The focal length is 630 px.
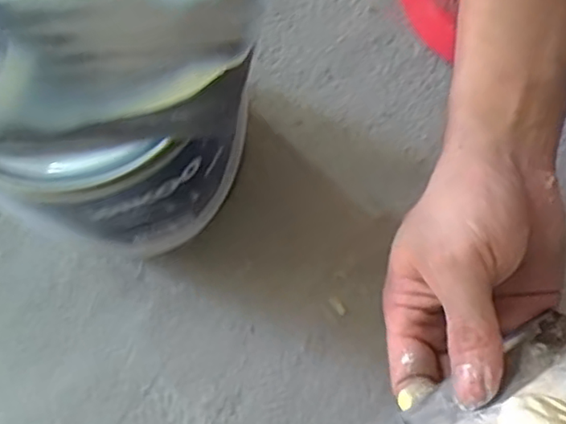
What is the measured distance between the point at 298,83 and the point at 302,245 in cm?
12.1

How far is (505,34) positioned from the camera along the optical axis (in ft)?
1.046

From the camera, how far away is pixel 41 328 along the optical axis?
0.417m

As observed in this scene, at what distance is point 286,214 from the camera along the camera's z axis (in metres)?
0.432

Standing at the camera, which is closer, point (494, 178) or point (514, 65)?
point (494, 178)

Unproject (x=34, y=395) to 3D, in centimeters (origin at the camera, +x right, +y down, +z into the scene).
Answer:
(-16.0, 11.9, 40.6)

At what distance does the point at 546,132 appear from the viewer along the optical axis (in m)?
0.310

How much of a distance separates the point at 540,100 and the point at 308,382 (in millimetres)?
223

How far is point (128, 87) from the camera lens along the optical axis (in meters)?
0.282

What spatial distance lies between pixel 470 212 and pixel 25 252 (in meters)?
0.297

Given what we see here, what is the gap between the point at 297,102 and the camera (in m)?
0.456

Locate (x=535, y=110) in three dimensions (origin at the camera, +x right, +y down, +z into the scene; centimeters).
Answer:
(12.3, -4.9, 30.8)

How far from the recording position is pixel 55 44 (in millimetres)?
286

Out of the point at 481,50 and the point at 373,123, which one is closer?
the point at 481,50

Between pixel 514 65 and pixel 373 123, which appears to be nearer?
pixel 514 65

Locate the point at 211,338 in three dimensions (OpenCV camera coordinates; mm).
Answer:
(-48, 84, 417)

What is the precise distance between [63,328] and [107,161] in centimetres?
18.4

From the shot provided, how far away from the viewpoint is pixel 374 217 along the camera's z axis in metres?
0.436

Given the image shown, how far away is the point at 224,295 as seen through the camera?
422 millimetres

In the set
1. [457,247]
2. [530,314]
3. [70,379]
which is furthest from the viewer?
[70,379]

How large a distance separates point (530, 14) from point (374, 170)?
0.513ft

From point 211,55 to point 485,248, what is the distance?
0.147m

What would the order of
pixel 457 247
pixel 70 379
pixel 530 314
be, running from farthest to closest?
pixel 70 379, pixel 530 314, pixel 457 247
